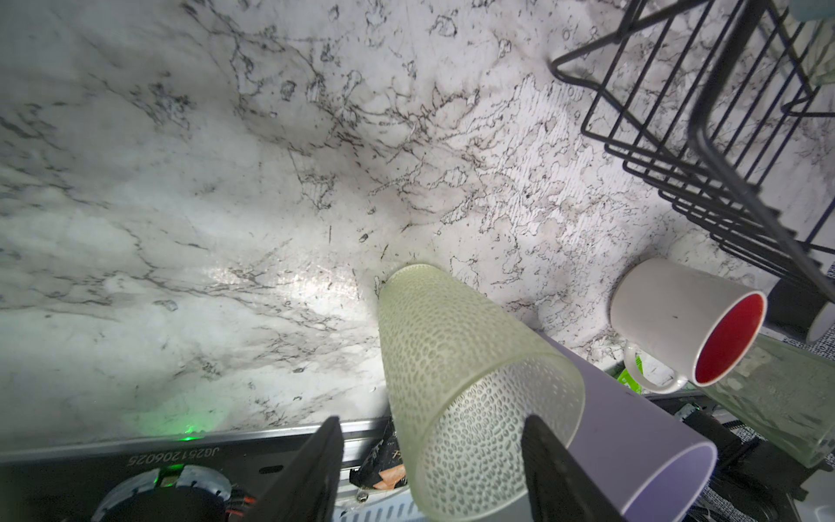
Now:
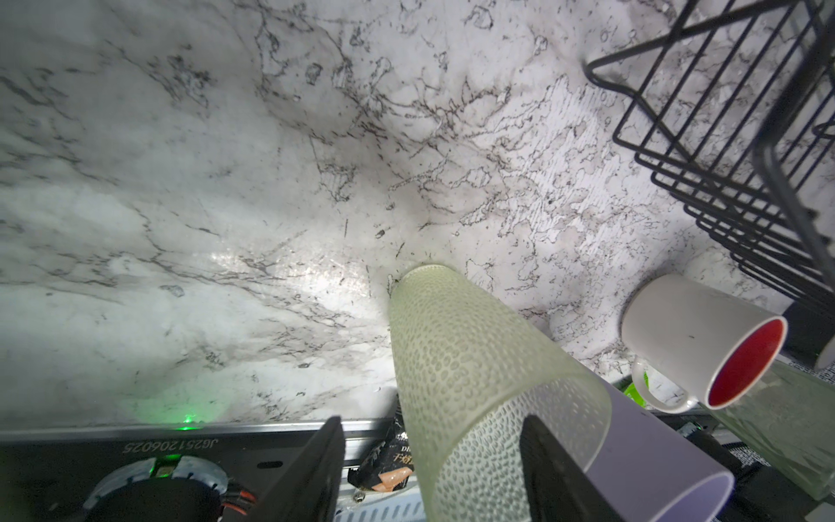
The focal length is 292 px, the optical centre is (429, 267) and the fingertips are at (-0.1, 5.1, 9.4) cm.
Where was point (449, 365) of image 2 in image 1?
[427, 354]
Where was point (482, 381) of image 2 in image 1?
[456, 365]
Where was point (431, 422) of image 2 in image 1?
[412, 408]
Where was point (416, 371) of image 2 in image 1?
[399, 363]
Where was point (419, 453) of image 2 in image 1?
[402, 439]
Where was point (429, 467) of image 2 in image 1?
[411, 450]
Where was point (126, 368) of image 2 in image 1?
[126, 383]
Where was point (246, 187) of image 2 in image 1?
[231, 201]
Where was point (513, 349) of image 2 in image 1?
[486, 334]
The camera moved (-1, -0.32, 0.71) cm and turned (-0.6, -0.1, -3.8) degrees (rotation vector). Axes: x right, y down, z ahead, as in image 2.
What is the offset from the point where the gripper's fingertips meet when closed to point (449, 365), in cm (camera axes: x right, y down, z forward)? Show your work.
Match in image 1: (427, 354)
Lens distortion: small
With the camera's turn undone = (427, 354) rotated by (0.6, 0.1, 3.8) degrees = (422, 350)
Disparity in x = 422 - 449 = -27 px
Pixels from centre = 422 - 429 = -7 px
Depth = (focal length × move right - pixels from centre × move ahead) / disparity = (292 × (-1) - (-7) × 0.71) / (-27) = (-292 - (-4.97)) / (-27) = -287.03 / (-27) = 10.6 cm
Right of the camera ≈ 0.7 cm
Down from the camera ≈ 3.3 cm
From the fingertips = (right, down, depth) - fingertips = (0.7, 3.3, 10.6) - (-0.1, 5.1, 9.4) = (0.8, -1.8, 1.2) cm
Would the fingertips close on that exact spot? no
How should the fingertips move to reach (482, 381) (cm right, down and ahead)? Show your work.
Match in image 1: (456, 365)
Lens distortion: small
With the camera's turn undone = (456, 365) rotated by (0.6, 0.1, 3.8) degrees = (450, 363)
Disparity in x = 450 - 482 = -32 px
Pixels from centre = 450 - 429 = 21 px
Depth = (focal length × move right - pixels from centre × move ahead) / disparity = (292 × (-1) - 21 × 0.71) / (-32) = (-292 - 14.91) / (-32) = -306.91 / (-32) = 9.6 cm
Right of the camera ≈ 1.7 cm
Down from the camera ≈ 3.5 cm
From the fingertips = (right, down, depth) - fingertips = (1.7, 3.5, 9.6) - (-0.1, 5.1, 9.4) = (1.8, -1.6, 0.2) cm
Would the fingertips close on that exact spot? maybe
